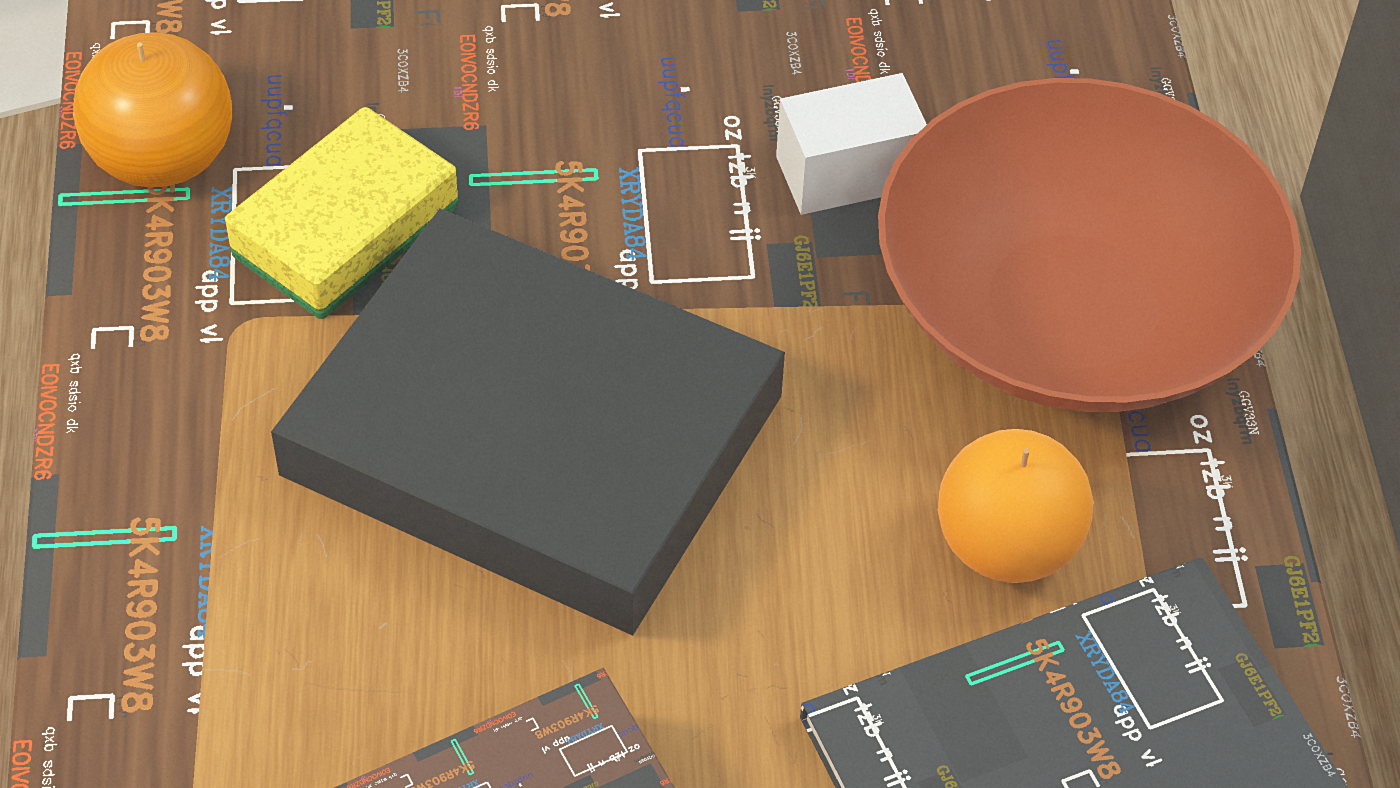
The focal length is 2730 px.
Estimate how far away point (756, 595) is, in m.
1.163
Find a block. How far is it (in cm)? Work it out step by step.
Pixel: (845, 140)
Edges: (778, 159), (923, 127)
Size in the image = sqrt((923 - 778)^2 + (159 - 127)^2) = 148 px
Real size ≈ 7.2 cm
Distance = focal length * real size / size in the image = 2730 * 7.2 / 148 = 132.8 cm
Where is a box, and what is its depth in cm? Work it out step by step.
Pixel: (531, 418)
Edges: (347, 330), (717, 498)
Size in the image = sqrt((717 - 347)^2 + (498 - 330)^2) = 406 px
Real size ≈ 18.0 cm
Distance = focal length * real size / size in the image = 2730 * 18.0 / 406 = 121.0 cm
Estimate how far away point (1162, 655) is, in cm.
113.4
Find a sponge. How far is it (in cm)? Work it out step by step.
Pixel: (341, 212)
Edges: (262, 277), (421, 144)
Size in the image = sqrt((421 - 262)^2 + (277 - 144)^2) = 207 px
Real size ≈ 9.7 cm
Distance = focal length * real size / size in the image = 2730 * 9.7 / 207 = 127.9 cm
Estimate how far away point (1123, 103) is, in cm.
127.5
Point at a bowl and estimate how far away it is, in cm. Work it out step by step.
Pixel: (1088, 243)
Edges: (880, 245), (1299, 245)
Size in the image = 1299 - 880 = 419 px
Real size ≈ 18.7 cm
Distance = focal length * real size / size in the image = 2730 * 18.7 / 419 = 121.8 cm
